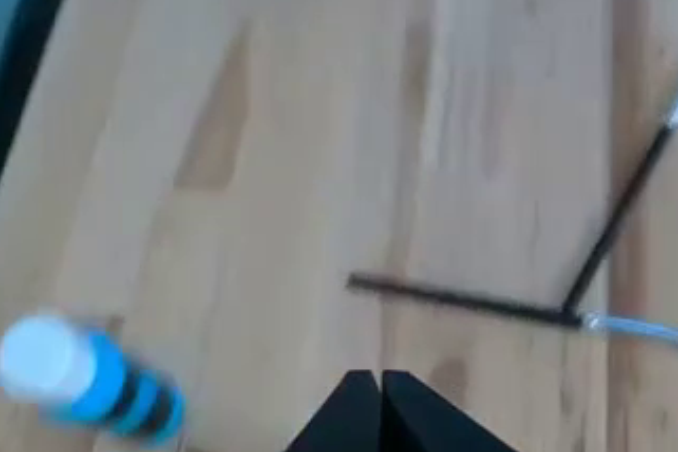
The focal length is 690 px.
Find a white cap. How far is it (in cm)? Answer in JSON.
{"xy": [43, 360], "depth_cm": 22.2}
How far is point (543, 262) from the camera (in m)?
0.31
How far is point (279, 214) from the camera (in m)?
0.34
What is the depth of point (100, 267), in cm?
34.6
